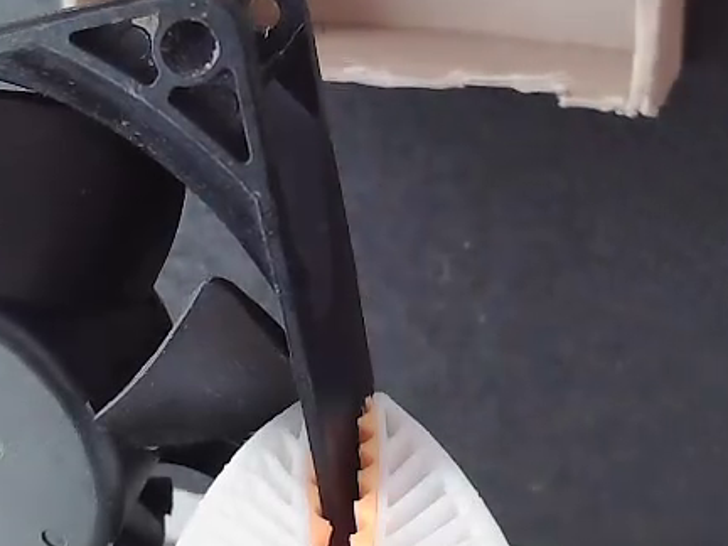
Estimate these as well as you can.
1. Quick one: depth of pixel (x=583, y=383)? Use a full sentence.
The camera sees pixel (x=583, y=383) at a depth of 32.8 centimetres.
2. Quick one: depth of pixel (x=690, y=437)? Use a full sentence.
The camera sees pixel (x=690, y=437) at a depth of 31.6 centimetres.
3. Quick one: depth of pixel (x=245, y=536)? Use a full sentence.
The camera sees pixel (x=245, y=536) at a depth of 11.4 centimetres.
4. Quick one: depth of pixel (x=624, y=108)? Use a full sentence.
The camera sees pixel (x=624, y=108) at a depth of 20.5 centimetres.
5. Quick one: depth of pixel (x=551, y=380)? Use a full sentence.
The camera sees pixel (x=551, y=380) at a depth of 33.3 centimetres.
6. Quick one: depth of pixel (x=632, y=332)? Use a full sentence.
The camera sees pixel (x=632, y=332) at a depth of 31.4 centimetres.
